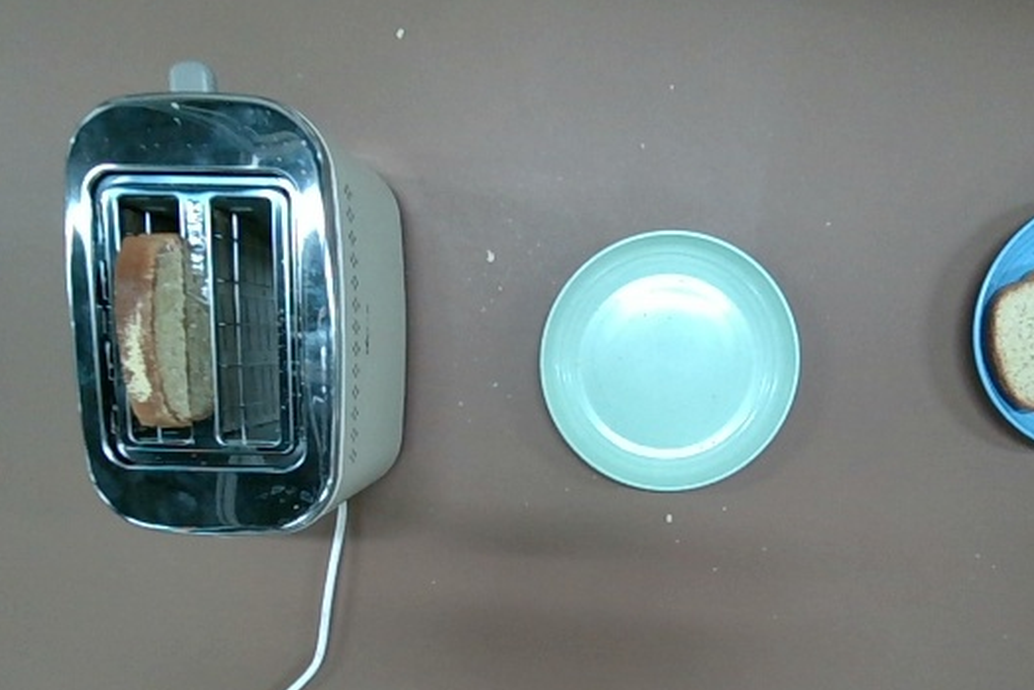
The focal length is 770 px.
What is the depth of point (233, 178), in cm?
41.5
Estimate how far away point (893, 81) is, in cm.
57.5
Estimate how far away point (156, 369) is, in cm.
39.4
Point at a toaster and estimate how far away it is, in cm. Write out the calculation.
Location: (286, 223)
Opposite edges: (227, 95), (246, 530)
Apparent size = sqrt((246 - 227)^2 + (530 - 95)^2) = 435 px
Actual size ≈ 24.2 cm
Distance from the camera = focal length * actual size / apparent size = 770 * 24.2 / 435 = 42.8 cm
